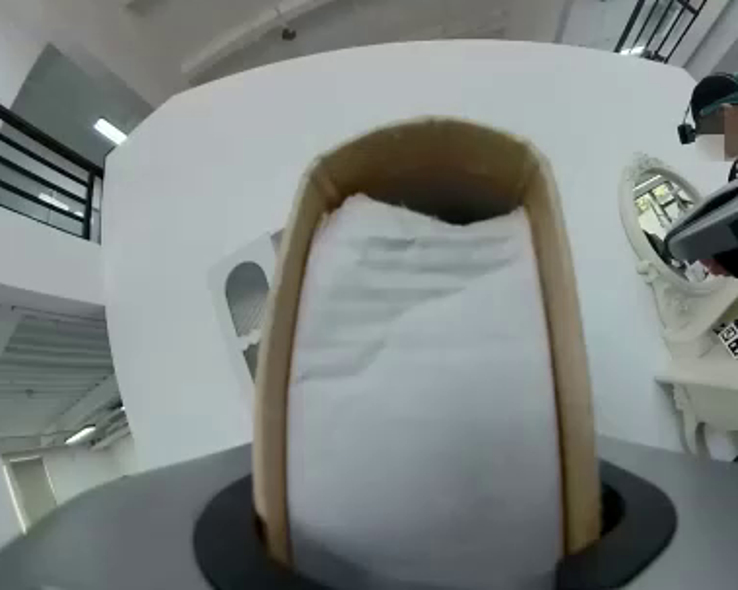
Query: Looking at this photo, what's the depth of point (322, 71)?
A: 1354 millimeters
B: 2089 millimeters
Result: A
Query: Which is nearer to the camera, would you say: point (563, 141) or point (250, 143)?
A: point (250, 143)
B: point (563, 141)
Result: B
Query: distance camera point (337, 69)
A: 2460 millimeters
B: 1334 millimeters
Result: B
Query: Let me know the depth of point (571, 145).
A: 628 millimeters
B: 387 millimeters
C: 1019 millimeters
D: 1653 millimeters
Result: C
